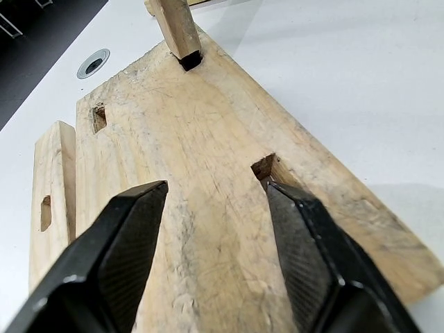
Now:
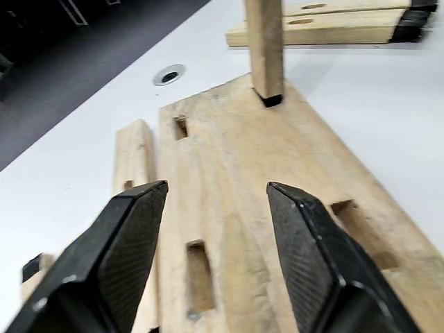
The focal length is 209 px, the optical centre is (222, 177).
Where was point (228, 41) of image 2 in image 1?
[149, 10]
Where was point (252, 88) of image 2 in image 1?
[171, 53]
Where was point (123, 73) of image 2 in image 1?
[47, 73]
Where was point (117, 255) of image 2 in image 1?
on the gripper
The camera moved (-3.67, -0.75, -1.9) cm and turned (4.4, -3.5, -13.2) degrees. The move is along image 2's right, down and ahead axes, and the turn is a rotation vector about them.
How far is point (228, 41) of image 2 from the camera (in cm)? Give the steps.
Same point in image 1: (149, 10)
Lens distortion: small
With the camera's turn undone = (149, 10) rotated by (-4.4, 3.5, 13.2) degrees = (202, 27)
Parallax in x = 202 - 228 = -26 px
Pixels from centre = 202 - 222 = -20 px
Depth = (focal length * move right - pixels from centre * move ahead) / parallax = (209 * (-3.67) - (-20) * (-1.9)) / (-26) = (-767.03 - 38) / (-26) = -805.03 / (-26) = 31.0 cm
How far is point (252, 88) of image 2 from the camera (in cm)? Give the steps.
Same point in image 1: (171, 53)
Lens distortion: small
With the camera's turn undone = (171, 53) rotated by (-4.4, 3.5, 13.2) degrees = (212, 68)
Parallax in x = 212 - 252 = -40 px
Pixels from centre = 212 - 222 = -10 px
Depth = (focal length * move right - pixels from centre * move ahead) / parallax = (209 * (-3.67) - (-10) * (-1.9)) / (-40) = (-767.03 - 19) / (-40) = -786.03 / (-40) = 19.7 cm
